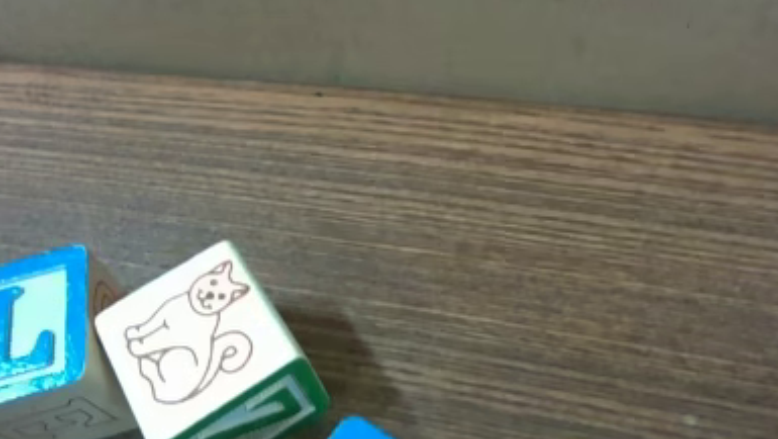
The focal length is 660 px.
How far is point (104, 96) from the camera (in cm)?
20.1
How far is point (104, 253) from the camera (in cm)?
17.1
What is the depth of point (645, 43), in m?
0.158
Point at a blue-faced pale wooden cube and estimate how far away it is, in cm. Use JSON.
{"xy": [23, 389], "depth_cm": 11.9}
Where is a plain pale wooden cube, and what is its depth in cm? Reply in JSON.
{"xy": [221, 385], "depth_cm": 11.6}
